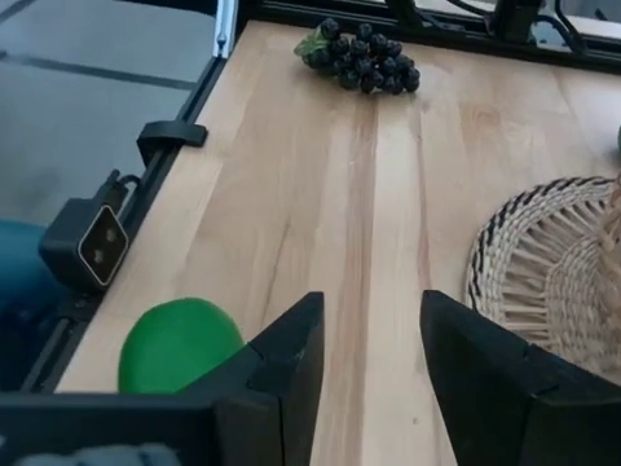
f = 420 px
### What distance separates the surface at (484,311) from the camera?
I'd say 29.5 cm.

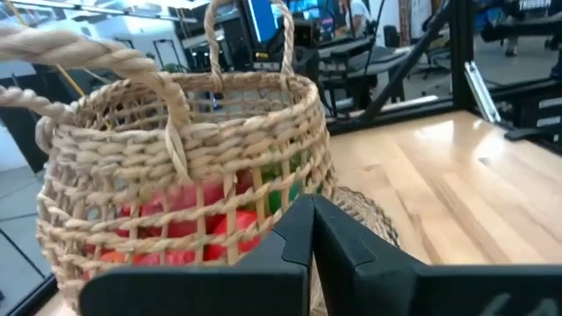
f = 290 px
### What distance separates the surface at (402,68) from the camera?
I'd say 64.3 cm.

